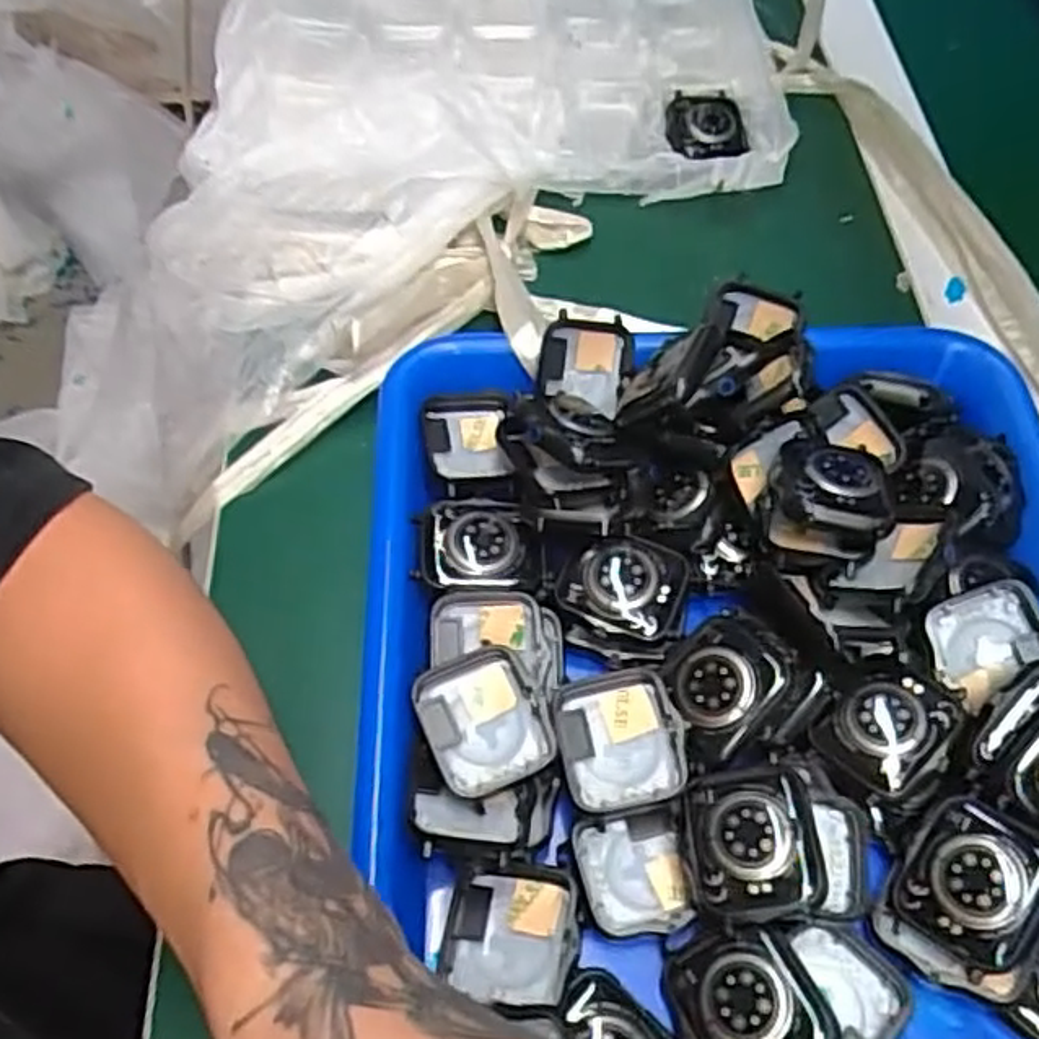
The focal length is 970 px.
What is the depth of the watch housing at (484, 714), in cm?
30.5
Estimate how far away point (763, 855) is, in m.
0.276
